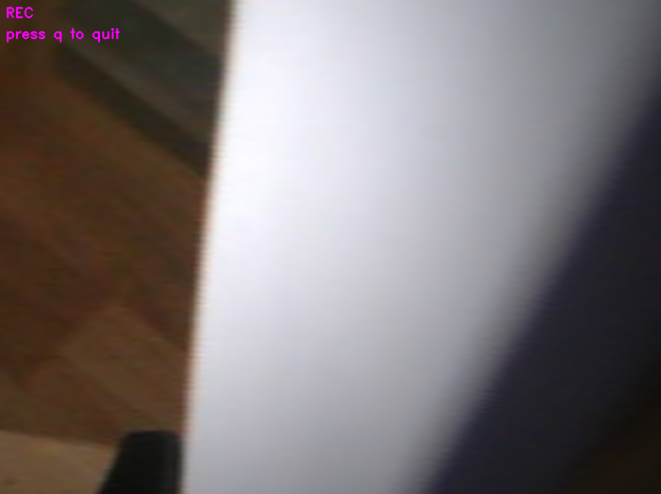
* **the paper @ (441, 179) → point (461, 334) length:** 0.7 cm
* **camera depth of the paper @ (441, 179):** 5.0 cm
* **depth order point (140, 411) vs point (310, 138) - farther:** Point (140, 411)
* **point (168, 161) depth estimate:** 68.1 cm
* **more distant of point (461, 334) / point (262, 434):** Point (262, 434)
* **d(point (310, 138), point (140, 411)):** 53.7 cm
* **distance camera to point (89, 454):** 55.8 cm
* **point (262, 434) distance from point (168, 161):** 61.7 cm
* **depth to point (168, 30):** 73.5 cm
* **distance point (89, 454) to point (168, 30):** 30.7 cm
